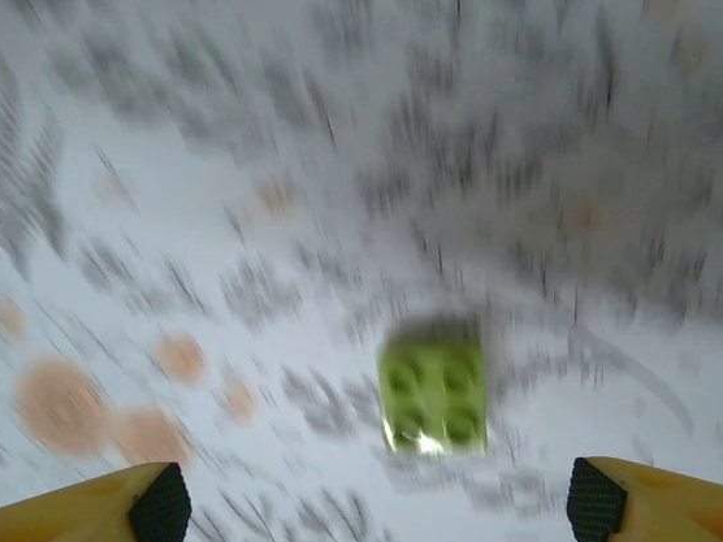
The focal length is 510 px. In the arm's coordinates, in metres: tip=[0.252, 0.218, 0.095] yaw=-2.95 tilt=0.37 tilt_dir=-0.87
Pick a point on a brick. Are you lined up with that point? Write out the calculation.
Brick: at (433, 393)
Going straight down, the gripper lands at: (414, 386)
Error right in the picture ≈ 0.006 m
Error up in the picture ≈ -0.002 m
Picture right, in the arm's axes = (cos(yaw), sin(yaw)) = (cos(-2.95), sin(-2.95)) = (-0.982, -0.190)
Picture up, in the arm's axes = (-sin(yaw), cos(yaw)) = (0.190, -0.982)
Move = error right × picture right + error up × picture up = 0.006 × (-0.982, -0.190) + (-0.002) × (0.190, -0.982) = (-0.006, 0.001) m
Goal = tip + move = (0.252, 0.218) + (-0.006, 0.001) = (0.246, 0.219) m
Length of the move = √((-0.006)² + 0.001²) = 0.006 m
Lined up (within 0.02 m)? 0.006 < 0.02, so yes
